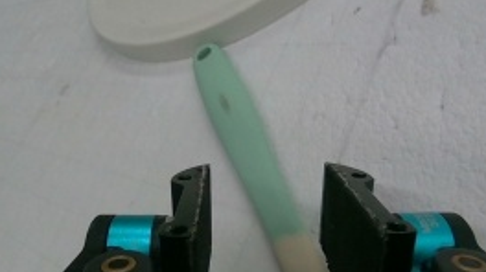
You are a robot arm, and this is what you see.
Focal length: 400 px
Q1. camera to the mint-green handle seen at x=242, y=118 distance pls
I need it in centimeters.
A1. 15.4 centimeters

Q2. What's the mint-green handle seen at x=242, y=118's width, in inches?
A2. 0.7 inches

